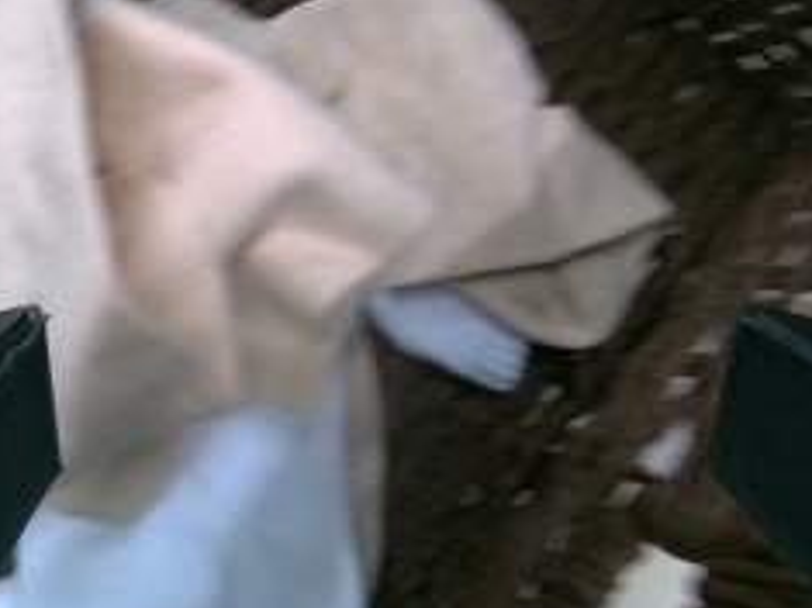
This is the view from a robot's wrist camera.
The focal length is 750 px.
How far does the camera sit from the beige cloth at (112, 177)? 14.6 cm
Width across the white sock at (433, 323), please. 1.8 cm
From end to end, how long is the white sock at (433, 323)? 4.5 cm
